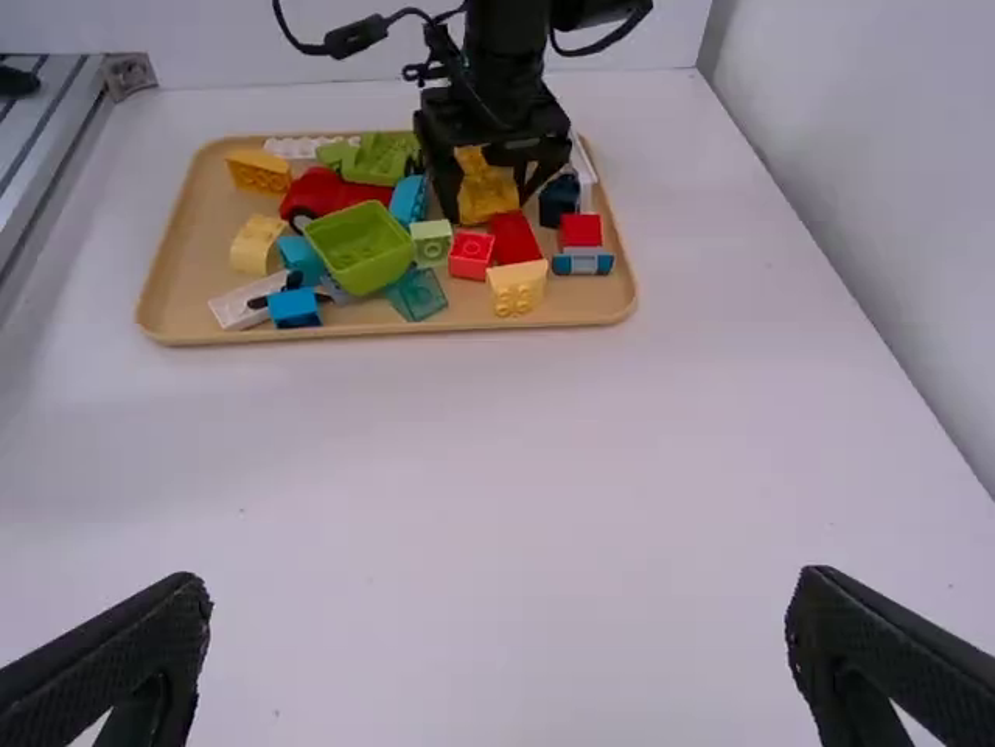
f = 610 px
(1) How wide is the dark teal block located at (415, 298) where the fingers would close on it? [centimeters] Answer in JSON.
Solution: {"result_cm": 4.0}
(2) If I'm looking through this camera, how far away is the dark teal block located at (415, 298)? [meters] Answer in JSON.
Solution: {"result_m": 0.464}
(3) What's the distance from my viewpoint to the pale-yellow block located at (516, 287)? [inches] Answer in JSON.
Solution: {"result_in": 17.7}
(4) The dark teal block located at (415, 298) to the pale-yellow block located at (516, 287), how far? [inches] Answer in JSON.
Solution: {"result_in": 3.1}
